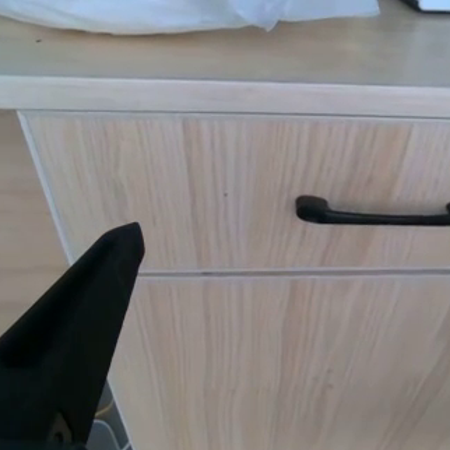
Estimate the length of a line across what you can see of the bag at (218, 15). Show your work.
Real size ≈ 23.0 cm
Edges: (4, 15), (371, 15)
Apparent size = 371 − 4 = 367 px
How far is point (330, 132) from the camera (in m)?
0.26
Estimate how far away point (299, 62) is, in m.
0.26
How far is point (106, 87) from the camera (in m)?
0.23
